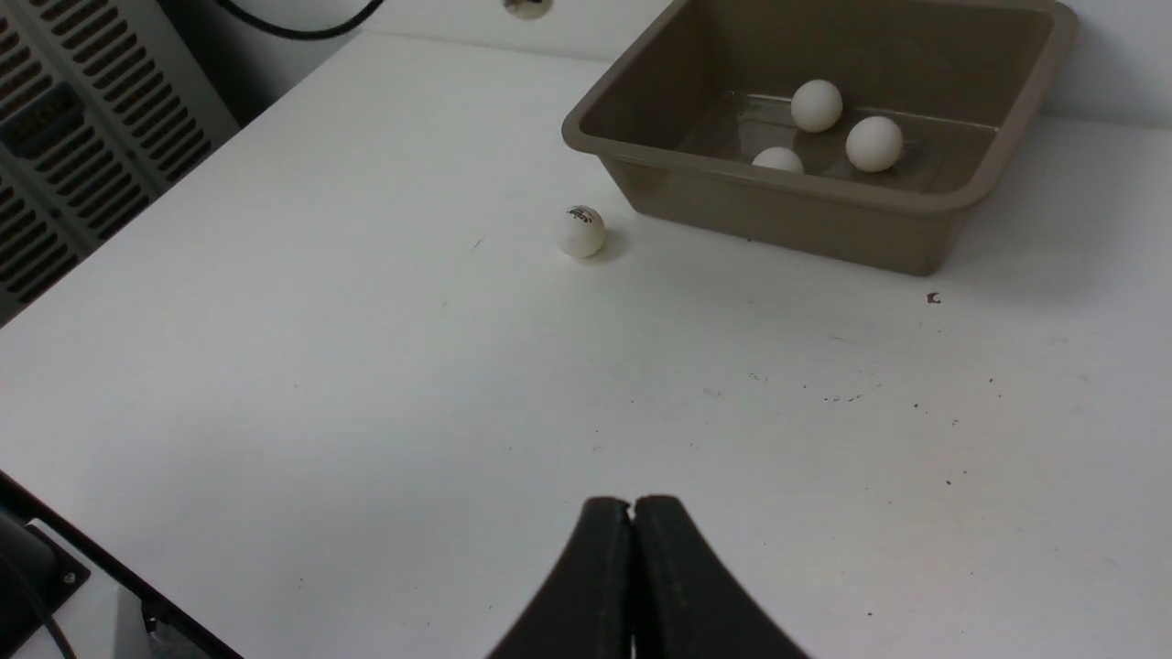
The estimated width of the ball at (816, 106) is 4.0 centimetres.
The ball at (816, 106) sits 65.6 centimetres from the camera.
